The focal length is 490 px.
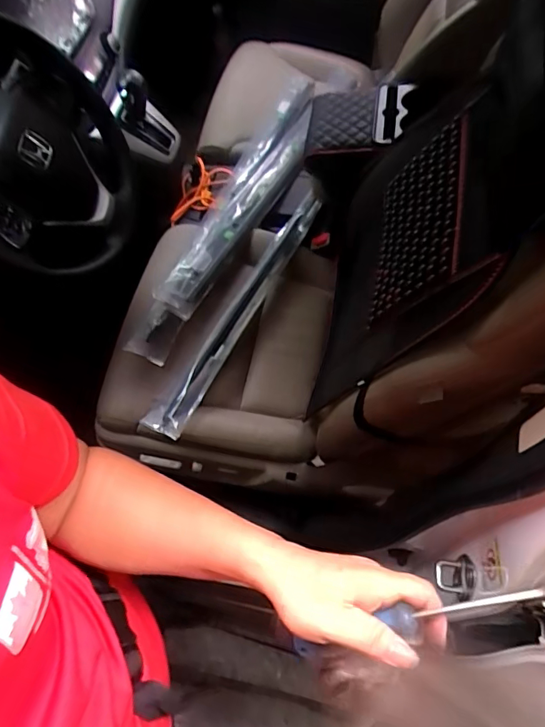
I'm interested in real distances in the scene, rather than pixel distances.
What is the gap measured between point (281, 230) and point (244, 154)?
21.4 cm

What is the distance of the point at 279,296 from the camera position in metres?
1.02

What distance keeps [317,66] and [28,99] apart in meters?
0.88

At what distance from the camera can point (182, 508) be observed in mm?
418

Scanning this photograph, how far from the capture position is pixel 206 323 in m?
0.94

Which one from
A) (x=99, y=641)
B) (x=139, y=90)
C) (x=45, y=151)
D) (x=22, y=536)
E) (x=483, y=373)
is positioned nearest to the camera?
(x=22, y=536)

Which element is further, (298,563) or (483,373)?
(483,373)

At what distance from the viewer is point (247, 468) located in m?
0.88

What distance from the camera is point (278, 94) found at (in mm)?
1205

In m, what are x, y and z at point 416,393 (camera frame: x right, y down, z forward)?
(0.157, 0.032, 0.528)

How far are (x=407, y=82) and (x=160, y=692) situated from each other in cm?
108.0

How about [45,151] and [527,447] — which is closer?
[527,447]

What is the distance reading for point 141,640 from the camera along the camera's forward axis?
464 mm

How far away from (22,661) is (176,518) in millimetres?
149

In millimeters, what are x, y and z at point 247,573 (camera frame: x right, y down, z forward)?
(-20, 163, 377)

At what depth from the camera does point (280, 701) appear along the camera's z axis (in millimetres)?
1279

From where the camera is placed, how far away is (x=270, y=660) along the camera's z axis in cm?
131.3

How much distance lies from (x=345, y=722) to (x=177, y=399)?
3.323ft

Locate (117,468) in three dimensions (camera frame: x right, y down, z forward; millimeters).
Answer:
(-142, 96, 447)

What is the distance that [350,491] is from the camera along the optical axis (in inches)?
33.84

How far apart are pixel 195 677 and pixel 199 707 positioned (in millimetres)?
67

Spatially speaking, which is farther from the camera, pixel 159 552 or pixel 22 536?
pixel 159 552

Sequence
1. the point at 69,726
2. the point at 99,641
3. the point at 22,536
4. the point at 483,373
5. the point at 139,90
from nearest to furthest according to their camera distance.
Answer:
the point at 22,536 < the point at 69,726 < the point at 99,641 < the point at 483,373 < the point at 139,90
